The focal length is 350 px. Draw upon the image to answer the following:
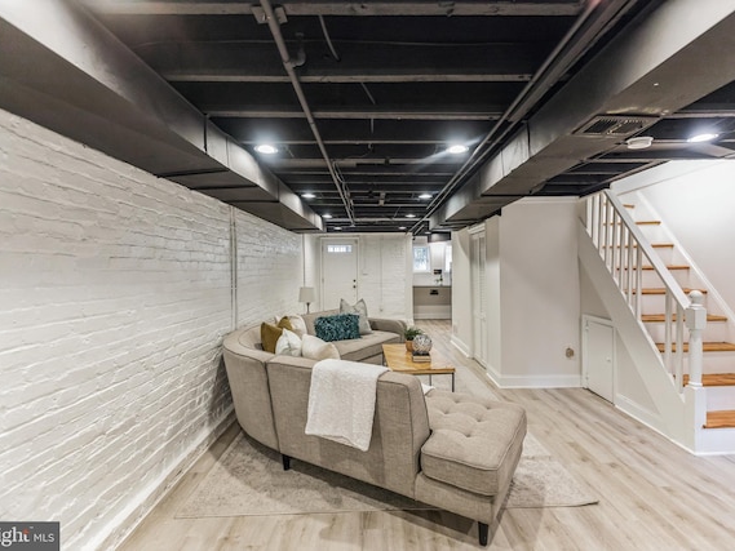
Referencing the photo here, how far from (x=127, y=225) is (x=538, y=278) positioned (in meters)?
3.76

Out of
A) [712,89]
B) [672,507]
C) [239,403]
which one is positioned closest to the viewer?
[712,89]

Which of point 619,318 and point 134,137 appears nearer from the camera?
point 134,137

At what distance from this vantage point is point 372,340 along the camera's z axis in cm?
453

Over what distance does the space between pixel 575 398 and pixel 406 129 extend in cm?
322

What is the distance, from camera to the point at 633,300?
3150mm

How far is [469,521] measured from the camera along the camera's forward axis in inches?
73.0

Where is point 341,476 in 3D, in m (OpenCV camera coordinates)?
(-0.16, 1.32, 2.28)

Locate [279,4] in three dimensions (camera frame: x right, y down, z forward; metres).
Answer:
(-0.28, -0.88, 1.14)

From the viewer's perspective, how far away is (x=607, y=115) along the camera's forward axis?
4.95ft

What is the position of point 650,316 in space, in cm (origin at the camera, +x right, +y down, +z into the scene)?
(267, 39, 314)

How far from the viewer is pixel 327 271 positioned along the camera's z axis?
7928mm

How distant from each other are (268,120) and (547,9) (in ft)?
5.50

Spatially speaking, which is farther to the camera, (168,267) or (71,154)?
(168,267)

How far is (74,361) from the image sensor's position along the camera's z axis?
1590mm

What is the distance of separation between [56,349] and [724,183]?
16.0 feet

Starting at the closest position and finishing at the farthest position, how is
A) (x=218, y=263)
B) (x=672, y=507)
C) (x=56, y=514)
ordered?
(x=56, y=514) < (x=672, y=507) < (x=218, y=263)

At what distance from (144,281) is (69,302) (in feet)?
1.65

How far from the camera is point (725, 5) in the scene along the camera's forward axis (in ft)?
2.98

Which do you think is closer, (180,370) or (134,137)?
(134,137)

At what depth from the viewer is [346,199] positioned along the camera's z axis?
167 inches

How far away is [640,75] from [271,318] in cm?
413

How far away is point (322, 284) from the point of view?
792 cm
